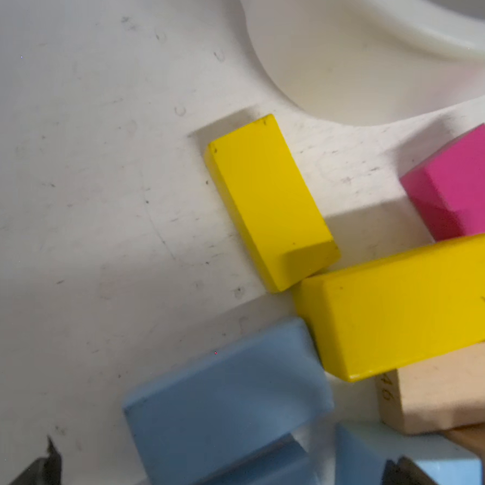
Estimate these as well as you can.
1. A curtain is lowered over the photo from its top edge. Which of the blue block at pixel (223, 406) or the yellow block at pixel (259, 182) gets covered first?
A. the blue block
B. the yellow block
B.
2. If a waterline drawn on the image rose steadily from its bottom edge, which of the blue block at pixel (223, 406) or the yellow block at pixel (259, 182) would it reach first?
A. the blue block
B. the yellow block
A.
